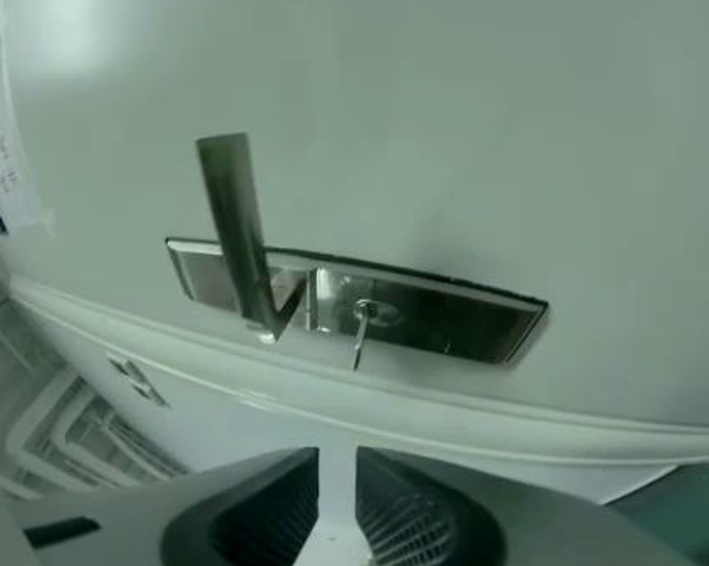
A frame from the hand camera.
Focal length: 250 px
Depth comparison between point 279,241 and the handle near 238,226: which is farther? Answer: It would be point 279,241.
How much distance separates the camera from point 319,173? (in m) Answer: Around 0.157 metres.
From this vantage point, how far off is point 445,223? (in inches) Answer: Depth: 6.3 inches.
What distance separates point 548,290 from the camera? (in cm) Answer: I'd estimate 16.4 centimetres.
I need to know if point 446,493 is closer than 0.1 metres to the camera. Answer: Yes
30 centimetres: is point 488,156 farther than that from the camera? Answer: No
